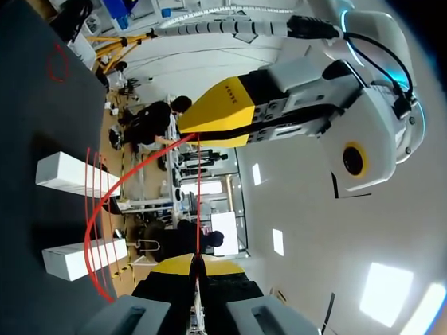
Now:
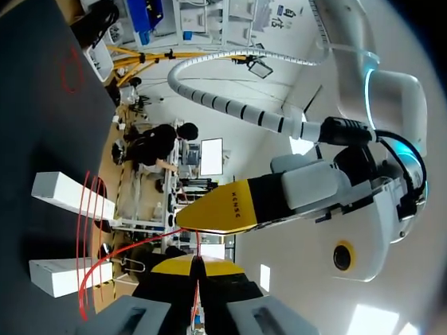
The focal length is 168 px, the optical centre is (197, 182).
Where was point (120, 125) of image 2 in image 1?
[113, 110]
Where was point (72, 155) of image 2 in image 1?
[71, 139]
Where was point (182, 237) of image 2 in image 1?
[192, 211]
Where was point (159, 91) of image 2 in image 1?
[147, 71]
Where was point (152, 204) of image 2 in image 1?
[157, 184]
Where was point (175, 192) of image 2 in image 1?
[178, 166]
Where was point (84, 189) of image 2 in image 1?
[87, 167]
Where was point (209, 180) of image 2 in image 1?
[210, 151]
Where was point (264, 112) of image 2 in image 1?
[238, 22]
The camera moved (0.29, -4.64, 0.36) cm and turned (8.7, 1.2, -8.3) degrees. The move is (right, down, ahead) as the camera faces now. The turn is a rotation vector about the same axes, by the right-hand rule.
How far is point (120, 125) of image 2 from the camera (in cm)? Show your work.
Match in image 1: (113, 110)
Lens distortion: too large to triangulate
Depth by eye ≈ 198.4 cm
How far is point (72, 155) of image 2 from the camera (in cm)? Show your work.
Match in image 1: (71, 139)
Lens distortion: too large to triangulate
Depth by eye ≈ 42.6 cm
